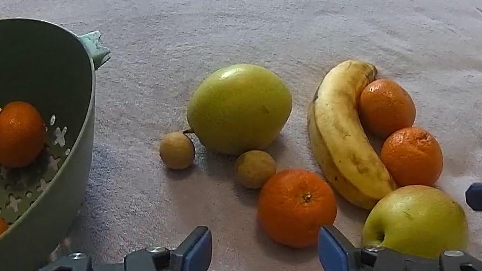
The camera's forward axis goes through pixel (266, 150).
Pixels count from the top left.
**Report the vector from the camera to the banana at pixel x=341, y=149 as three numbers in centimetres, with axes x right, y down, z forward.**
(5.1, 0.0, 23.8)

